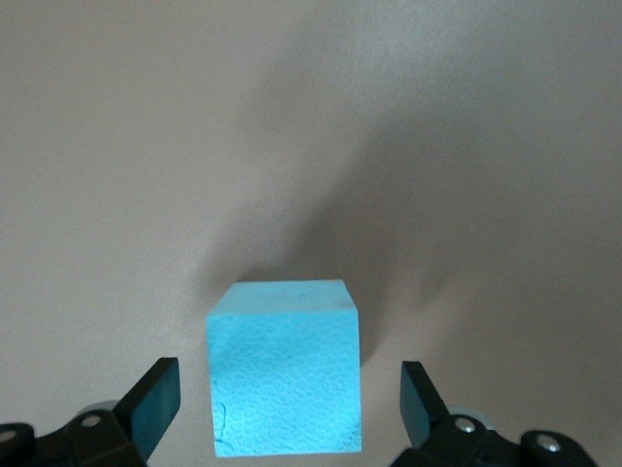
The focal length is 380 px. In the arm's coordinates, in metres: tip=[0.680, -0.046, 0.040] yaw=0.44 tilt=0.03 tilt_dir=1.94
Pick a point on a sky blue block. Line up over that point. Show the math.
Sky blue block: pixel (284, 368)
Spot straight below the gripper: (290, 380)
Gap right in the image ≈ 0.000 m
Gap up in the image ≈ 0.020 m
Image right, in the arm's axes = (cos(yaw), sin(yaw)) = (cos(0.44), sin(0.44)) = (0.905, 0.426)
Image up, in the arm's axes = (-sin(yaw), cos(yaw)) = (-0.426, 0.905)
Move = gap right × image right + gap up × image up = 0.000 × (0.905, 0.426) + 0.020 × (-0.426, 0.905) = (-0.009, 0.018) m
New position = tip + move = (0.680, -0.046) + (-0.009, 0.018) = (0.671, -0.028) m
Length of the move = √((-0.009)² + 0.018²) = 0.02012 m
Lined up before moving (within 0.02 m)? 0.02012 ≥ 0.02, so no
